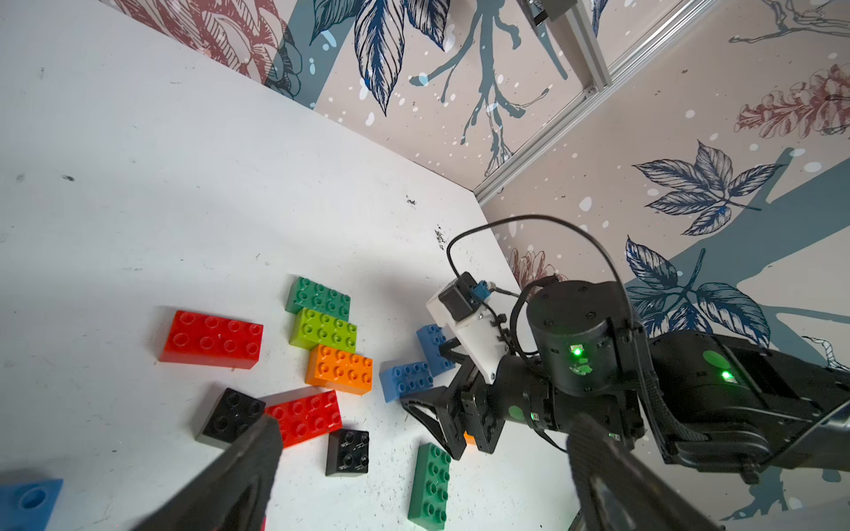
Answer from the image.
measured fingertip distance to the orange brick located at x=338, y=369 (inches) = 9
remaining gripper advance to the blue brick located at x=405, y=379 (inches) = 8
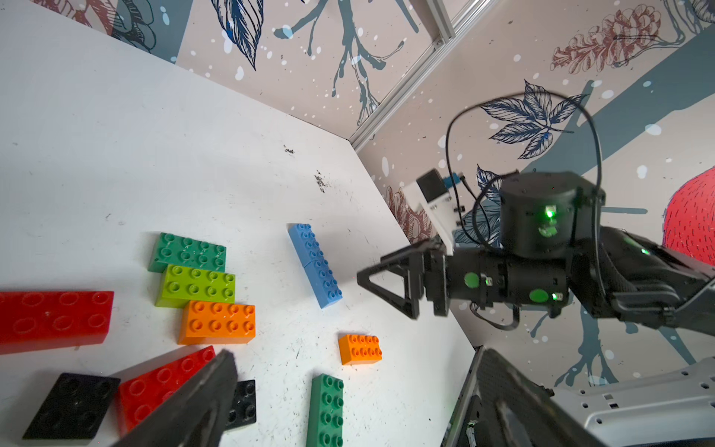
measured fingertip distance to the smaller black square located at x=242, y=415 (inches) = 7
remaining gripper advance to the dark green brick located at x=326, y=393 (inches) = 4
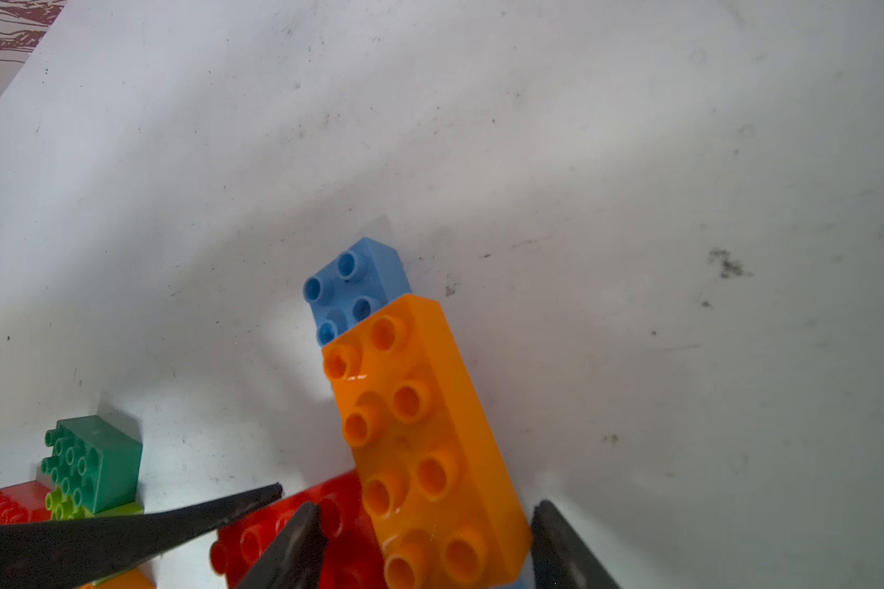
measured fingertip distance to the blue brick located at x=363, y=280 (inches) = 3
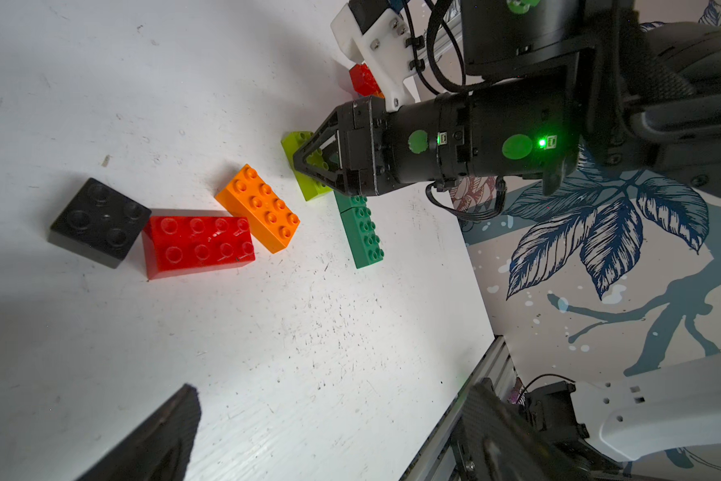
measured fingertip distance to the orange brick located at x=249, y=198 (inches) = 6
